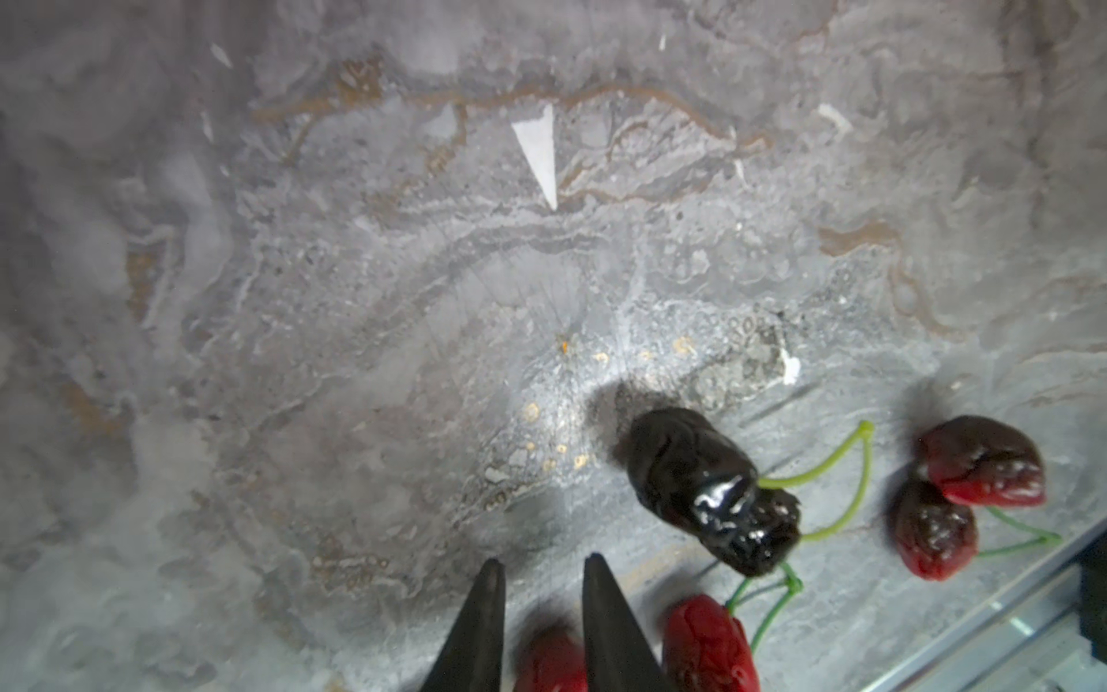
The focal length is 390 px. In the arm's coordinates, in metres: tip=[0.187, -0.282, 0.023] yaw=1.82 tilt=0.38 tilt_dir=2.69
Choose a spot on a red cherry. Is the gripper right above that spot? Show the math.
Red cherry: pixel (550, 661)
Spot straight below the gripper: (527, 545)
Gap right in the picture ≈ 0.004 m
Gap up in the picture ≈ -0.029 m
Picture right, in the arm's axes = (cos(yaw), sin(yaw)) = (cos(1.82), sin(1.82)) = (-0.247, 0.969)
Picture up, in the arm's axes = (-sin(yaw), cos(yaw)) = (-0.969, -0.247)
Move = gap right × picture right + gap up × picture up = 0.004 × (-0.247, 0.969) + (-0.029) × (-0.969, -0.247) = (0.027, 0.011) m
Goal = tip + move = (0.187, -0.282) + (0.027, 0.011) = (0.214, -0.271) m
Distance to move = √(0.027² + 0.011²) = 0.029 m
Lined up (within 0.02 m)? 0.029 ≥ 0.02, so no
